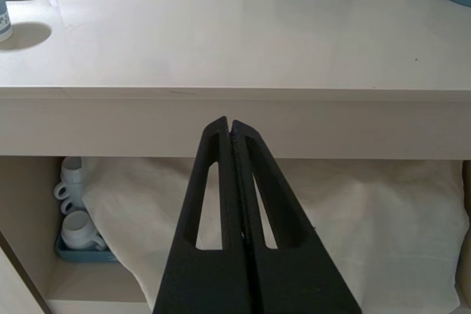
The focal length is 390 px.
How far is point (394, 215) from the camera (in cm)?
66.5
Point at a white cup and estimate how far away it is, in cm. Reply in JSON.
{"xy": [80, 235], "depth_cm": 75.4}
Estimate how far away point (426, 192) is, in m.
0.67
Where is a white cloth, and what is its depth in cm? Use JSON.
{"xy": [382, 205], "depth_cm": 65.6}
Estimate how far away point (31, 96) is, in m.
0.40
